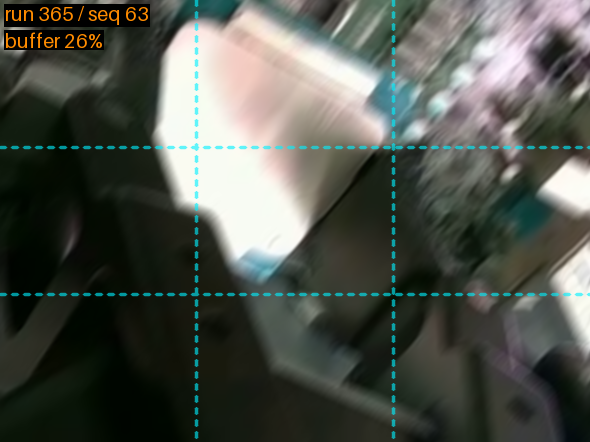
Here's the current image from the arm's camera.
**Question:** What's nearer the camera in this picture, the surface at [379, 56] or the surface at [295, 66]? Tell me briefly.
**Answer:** The surface at [295, 66] is closer to the camera.

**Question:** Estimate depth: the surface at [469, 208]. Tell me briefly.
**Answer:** It's about 36.2 centimetres away.

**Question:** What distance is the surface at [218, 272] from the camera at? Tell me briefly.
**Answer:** It's about 8.5 centimetres away.

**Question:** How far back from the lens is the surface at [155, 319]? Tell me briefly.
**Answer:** Close to 7.4 centimetres.

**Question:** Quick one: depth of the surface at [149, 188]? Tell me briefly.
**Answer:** Roughly 9.5 centimetres from the viewpoint.

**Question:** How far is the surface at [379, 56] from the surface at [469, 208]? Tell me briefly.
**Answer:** ~8.6 centimetres

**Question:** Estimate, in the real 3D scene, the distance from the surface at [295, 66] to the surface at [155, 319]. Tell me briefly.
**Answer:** I get 7.7 centimetres.

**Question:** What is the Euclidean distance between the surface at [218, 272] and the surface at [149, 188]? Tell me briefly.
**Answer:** I get 1.6 centimetres.

